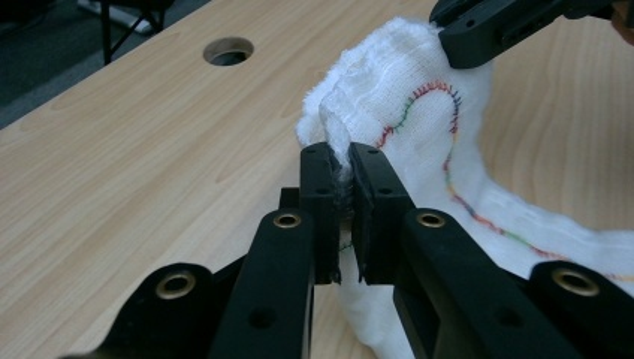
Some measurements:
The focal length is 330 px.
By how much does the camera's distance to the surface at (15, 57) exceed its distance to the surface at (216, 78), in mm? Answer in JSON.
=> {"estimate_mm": 1142}
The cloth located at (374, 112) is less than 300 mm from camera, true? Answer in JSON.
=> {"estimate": true}
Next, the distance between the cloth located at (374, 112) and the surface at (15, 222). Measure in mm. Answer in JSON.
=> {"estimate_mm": 240}
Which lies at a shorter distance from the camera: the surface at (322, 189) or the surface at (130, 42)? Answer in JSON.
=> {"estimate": "surface at (322, 189)"}
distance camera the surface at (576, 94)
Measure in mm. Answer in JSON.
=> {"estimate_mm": 277}
